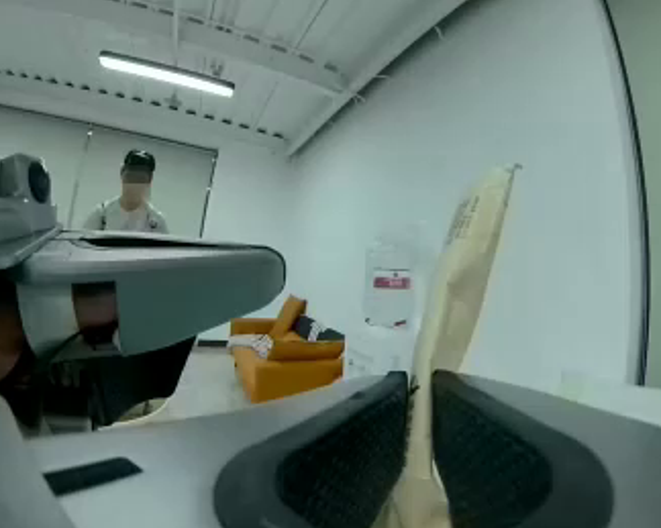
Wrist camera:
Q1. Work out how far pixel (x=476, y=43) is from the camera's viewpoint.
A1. Close to 1.378 m.

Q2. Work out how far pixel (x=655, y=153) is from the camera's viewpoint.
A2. Close to 0.686 m.

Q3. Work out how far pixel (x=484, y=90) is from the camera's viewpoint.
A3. Close to 1.309 m.

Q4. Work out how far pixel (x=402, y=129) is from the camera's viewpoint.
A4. Close to 2.006 m.

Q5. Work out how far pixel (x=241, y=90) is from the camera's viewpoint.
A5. Close to 3.331 m.

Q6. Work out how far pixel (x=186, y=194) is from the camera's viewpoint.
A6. Close to 4.194 m.

